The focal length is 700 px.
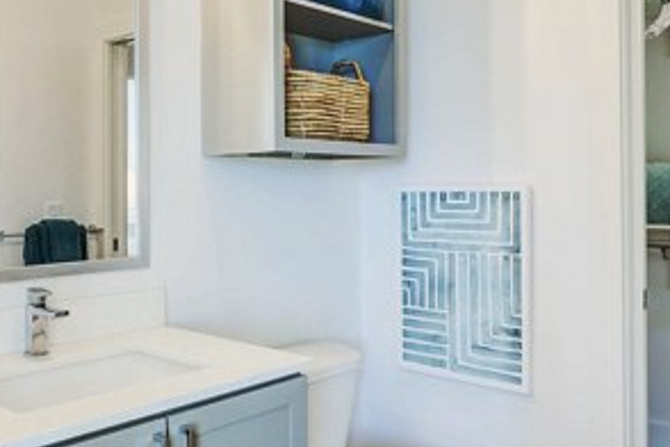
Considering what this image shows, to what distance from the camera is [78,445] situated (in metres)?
1.17

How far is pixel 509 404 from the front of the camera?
88.1 inches

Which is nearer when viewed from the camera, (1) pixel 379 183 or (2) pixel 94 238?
(2) pixel 94 238

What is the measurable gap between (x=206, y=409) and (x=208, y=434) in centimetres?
5

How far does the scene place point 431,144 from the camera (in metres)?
2.37

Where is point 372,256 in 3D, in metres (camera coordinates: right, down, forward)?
(0.13, 0.12, 2.55)

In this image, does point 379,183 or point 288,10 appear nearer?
point 288,10

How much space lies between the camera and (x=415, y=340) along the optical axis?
244 centimetres

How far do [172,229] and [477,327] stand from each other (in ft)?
3.32

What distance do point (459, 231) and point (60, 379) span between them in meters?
1.30

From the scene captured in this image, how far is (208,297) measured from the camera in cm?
205

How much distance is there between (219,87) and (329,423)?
1.02 m

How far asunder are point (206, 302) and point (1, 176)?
69 cm

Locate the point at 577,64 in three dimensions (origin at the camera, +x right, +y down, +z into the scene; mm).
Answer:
(693, -457, 2034)

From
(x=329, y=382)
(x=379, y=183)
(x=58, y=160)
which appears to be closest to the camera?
(x=58, y=160)

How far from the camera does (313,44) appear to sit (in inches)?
90.5

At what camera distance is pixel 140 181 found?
185 centimetres

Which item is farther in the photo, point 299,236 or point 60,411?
point 299,236

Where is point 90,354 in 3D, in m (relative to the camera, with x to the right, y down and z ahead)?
(-0.57, 0.30, 1.63)

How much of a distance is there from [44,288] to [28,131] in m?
0.38

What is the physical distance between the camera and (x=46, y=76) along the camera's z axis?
168cm

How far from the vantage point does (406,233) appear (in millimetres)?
2447

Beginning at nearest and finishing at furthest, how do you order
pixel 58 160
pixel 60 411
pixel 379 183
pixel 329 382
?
pixel 60 411 < pixel 58 160 < pixel 329 382 < pixel 379 183
